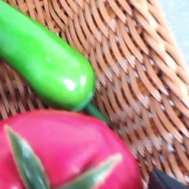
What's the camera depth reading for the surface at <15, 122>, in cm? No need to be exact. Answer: Its depth is about 13 centimeters.
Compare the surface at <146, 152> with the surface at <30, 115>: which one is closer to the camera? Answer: I'd say the surface at <30, 115>.
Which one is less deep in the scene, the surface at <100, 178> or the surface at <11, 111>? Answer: The surface at <100, 178>, I think.
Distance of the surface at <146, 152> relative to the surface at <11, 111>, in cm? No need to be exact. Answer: Best guess: 7 centimeters.
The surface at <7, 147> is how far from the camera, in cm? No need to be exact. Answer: About 12 centimeters from the camera.
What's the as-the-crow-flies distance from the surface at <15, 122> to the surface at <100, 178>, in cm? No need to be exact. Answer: Estimated: 4 centimeters.
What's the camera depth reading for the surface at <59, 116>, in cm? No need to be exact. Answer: The depth is 13 centimeters.
